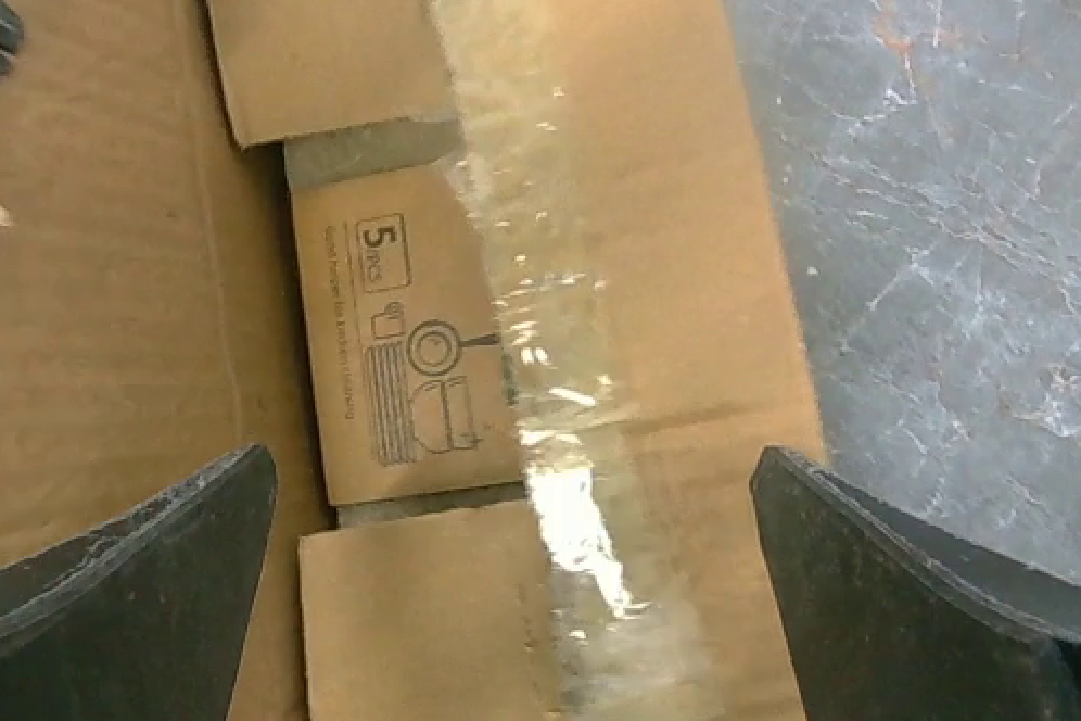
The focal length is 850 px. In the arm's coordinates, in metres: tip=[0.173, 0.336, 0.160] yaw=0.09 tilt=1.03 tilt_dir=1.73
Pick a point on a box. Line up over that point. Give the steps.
Box: pixel (413, 413)
Where the gripper would land: (517, 468)
Error right in the image ≈ -0.027 m
Error up in the image ≈ 0.013 m
Image right, in the arm's axes = (cos(yaw), sin(yaw)) = (cos(0.09), sin(0.09)) = (0.996, 0.090)
Image up, in the arm's axes = (-sin(yaw), cos(yaw)) = (-0.090, 0.996)
Move = error right × image right + error up × image up = -0.027 × (0.996, 0.090) + 0.013 × (-0.090, 0.996) = (-0.028, 0.011) m
Goal = tip + move = (0.173, 0.336) + (-0.028, 0.011) = (0.145, 0.347) m
Distance to move = √((-0.028)² + 0.011²) = 0.030 m
Lined up before moving (within 0.02 m)? 0.030 ≥ 0.02, so no
